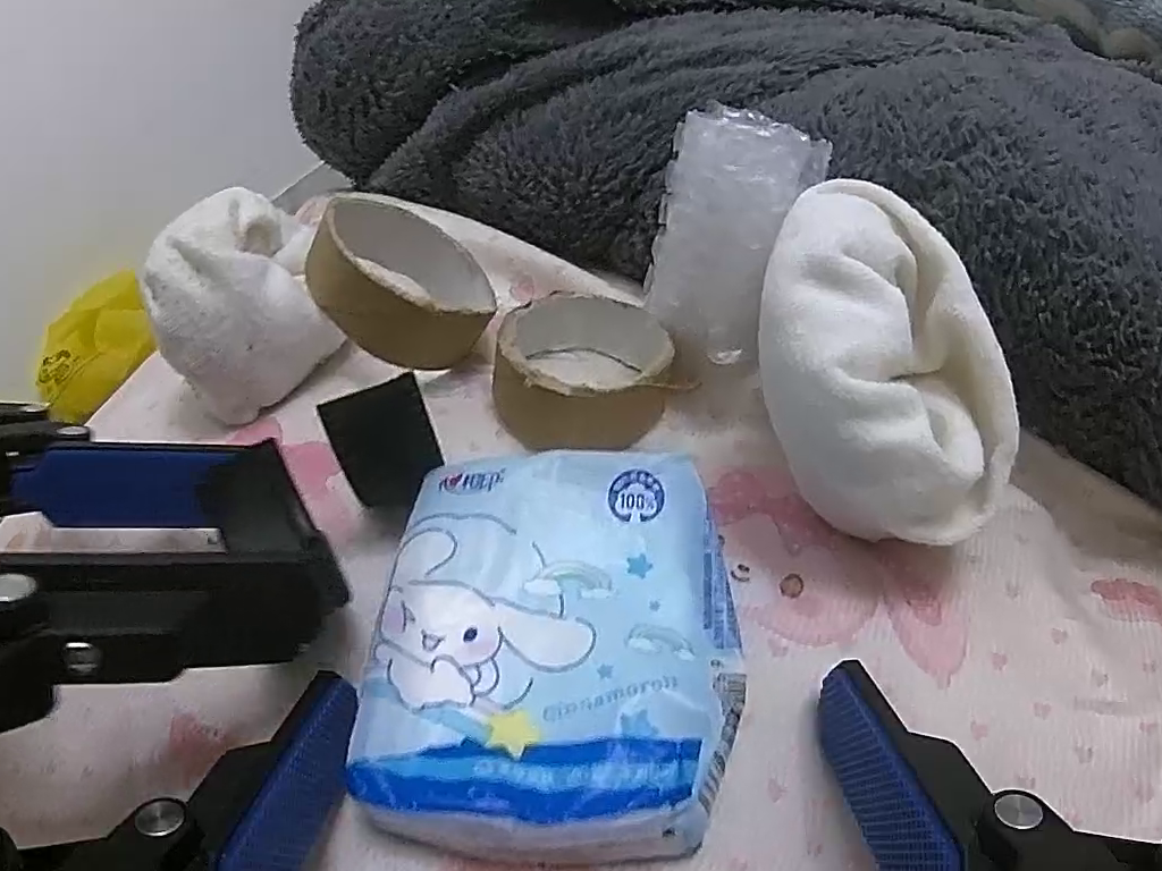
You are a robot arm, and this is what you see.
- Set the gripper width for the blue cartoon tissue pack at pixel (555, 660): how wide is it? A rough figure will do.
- 0.06 m
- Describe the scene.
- Several items lie on a pale pink patterned fabric, including a light blue cartoon packet, two cardboard rings, two bundles of white cloth, a small black piece and some clear bubble wrap. A fluffy dark grey blanket is piled up behind them, and something yellow sits by the white wall on the left. Black and blue gripper parts reach in from the left and the bottom.
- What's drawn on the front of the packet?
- It shows a white, long-eared cartoon character with stars and little rainbows.
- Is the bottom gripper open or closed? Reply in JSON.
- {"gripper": "open"}
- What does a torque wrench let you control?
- How tightly a fastener is turned
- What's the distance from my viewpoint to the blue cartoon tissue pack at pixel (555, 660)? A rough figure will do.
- 0.11 m
